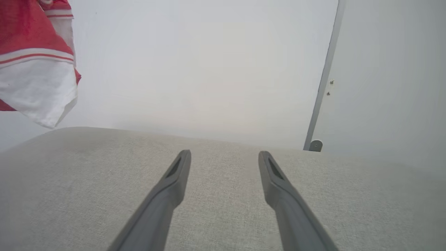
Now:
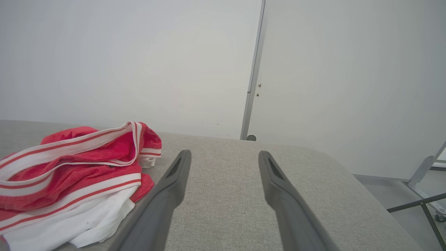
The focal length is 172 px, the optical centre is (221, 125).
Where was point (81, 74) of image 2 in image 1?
[141, 80]
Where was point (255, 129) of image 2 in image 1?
[322, 134]
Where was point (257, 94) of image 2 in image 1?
[327, 93]
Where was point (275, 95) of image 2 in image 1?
[352, 93]
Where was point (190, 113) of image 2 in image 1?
[246, 117]
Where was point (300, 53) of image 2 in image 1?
[390, 38]
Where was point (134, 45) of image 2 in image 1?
[190, 47]
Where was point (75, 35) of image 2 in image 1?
[135, 42]
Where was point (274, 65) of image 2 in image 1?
[352, 56]
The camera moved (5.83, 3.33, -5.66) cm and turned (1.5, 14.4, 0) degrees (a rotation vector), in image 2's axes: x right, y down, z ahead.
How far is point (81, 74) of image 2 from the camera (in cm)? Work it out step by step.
Same point in image 1: (141, 80)
Lens distortion: small
Without the rotation = (141, 80) rotated by (-1.5, -14.4, 0) degrees = (81, 78)
Disparity in y = 78 - 74 = 4 px, too small to triangulate
Estimated depth: about 61.9 cm
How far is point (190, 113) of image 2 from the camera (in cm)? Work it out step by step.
Same point in image 1: (246, 117)
Lens distortion: small
Without the rotation = (246, 117) rotated by (-1.5, -14.4, 0) degrees = (203, 122)
Disparity in x = 203 - 190 = 13 px
Pixels from centre = 203 - 221 = -18 px
Depth = (focal length * move right - pixels from centre * move ahead) / disparity = (172 * 5.83 - (-18) * (-5.66)) / 13 = (1002.76 - 101.88) / 13 = 900.88 / 13 = 69.3 cm
